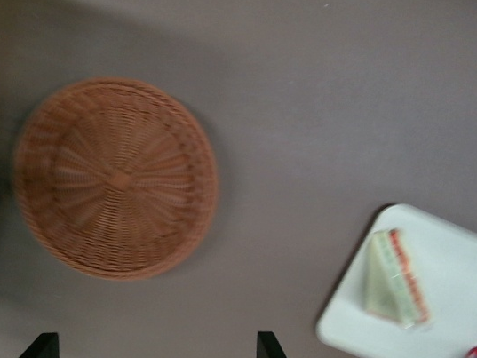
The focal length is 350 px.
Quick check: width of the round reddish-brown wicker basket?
28.8 cm.
